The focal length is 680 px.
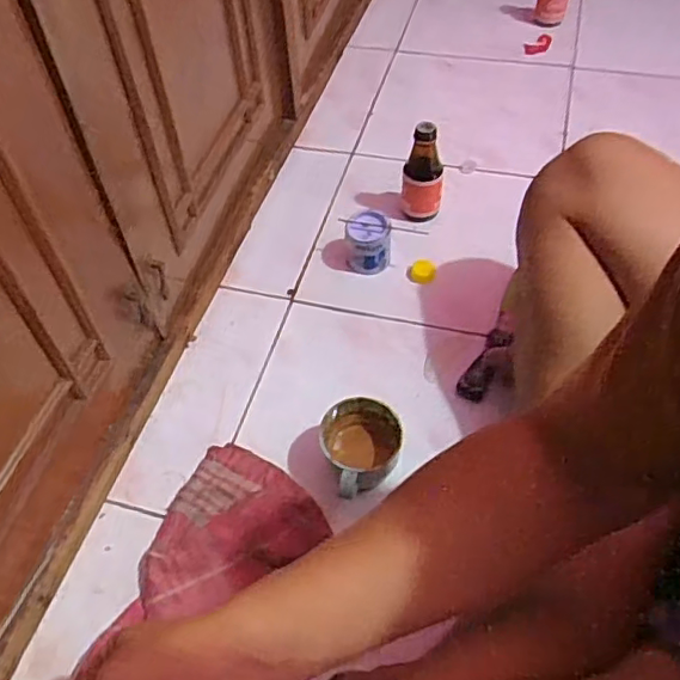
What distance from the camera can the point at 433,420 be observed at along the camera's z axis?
0.73 m

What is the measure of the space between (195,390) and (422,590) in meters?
0.43

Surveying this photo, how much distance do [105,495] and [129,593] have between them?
100mm

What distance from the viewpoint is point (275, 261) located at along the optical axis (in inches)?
35.31

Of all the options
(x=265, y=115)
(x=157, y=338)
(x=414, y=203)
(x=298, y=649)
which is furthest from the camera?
(x=265, y=115)

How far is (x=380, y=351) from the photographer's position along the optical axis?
31.74 inches

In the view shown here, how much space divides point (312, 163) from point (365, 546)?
70.4 centimetres

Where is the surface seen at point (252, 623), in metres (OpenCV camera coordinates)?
(-0.053, 0.171, 0.419)

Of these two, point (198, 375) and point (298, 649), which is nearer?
point (298, 649)

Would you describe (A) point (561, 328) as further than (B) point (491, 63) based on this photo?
No

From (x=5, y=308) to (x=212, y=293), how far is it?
0.36 meters

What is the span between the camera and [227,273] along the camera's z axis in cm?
88.2

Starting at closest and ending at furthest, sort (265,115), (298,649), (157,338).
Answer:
(298,649) < (157,338) < (265,115)

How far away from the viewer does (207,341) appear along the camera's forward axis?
818 millimetres

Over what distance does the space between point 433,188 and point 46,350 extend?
53.1cm

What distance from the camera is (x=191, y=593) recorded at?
622mm

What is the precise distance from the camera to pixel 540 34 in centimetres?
122.2

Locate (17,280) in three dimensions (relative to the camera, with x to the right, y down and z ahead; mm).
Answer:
(-251, -46, 516)

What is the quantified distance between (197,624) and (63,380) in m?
0.28

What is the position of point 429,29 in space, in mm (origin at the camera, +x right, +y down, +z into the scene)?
(167, -580, 1245)

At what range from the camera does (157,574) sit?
0.63 metres

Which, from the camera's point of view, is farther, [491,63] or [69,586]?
[491,63]

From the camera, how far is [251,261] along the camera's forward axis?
2.925 ft
